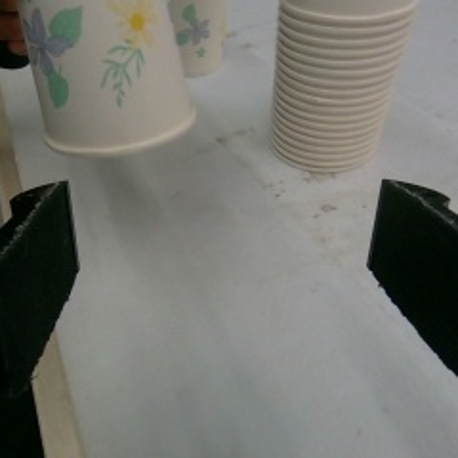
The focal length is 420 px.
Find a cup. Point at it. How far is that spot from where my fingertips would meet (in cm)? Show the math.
Where the fingertips would meet: pixel (223, 252), depth ≈ 11.2 cm
Cup: pixel (115, 107), depth ≈ 15.2 cm
Forward = object depth - fingertip depth = 15.2 - 11.2 = 4.0 cm
Right of the fingertips ≈ -3.6 cm
Down from the fingertips ≈ -5.1 cm
Distance = √(forward² + right² + down²) = √(4.0² + (-3.6)² + (-5.1)²) = 7.4 cm
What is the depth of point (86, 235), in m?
0.240
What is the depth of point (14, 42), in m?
0.231
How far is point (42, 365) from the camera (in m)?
0.184
